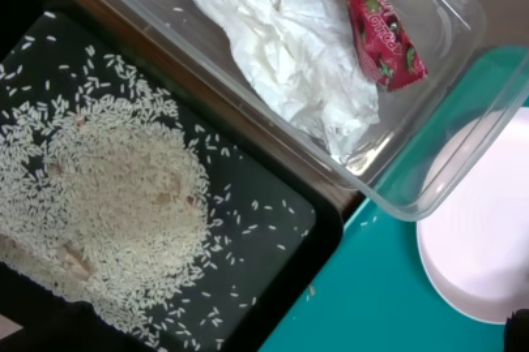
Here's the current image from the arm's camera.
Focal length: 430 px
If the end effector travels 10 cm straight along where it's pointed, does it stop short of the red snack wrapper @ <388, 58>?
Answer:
yes
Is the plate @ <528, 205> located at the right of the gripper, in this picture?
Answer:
yes
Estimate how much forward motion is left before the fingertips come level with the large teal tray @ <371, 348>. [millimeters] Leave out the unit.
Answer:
193
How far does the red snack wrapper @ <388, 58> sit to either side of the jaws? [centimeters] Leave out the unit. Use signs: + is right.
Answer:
5.7
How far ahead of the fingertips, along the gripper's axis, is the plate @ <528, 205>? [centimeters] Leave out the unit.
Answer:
25.8
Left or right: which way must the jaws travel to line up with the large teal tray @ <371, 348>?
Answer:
right
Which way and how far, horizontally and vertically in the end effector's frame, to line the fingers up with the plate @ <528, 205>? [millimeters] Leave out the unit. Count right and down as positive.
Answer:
200, 118
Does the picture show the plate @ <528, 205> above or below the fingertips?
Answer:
above
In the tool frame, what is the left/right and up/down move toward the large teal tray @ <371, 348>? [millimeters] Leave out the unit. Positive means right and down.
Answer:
58, 224
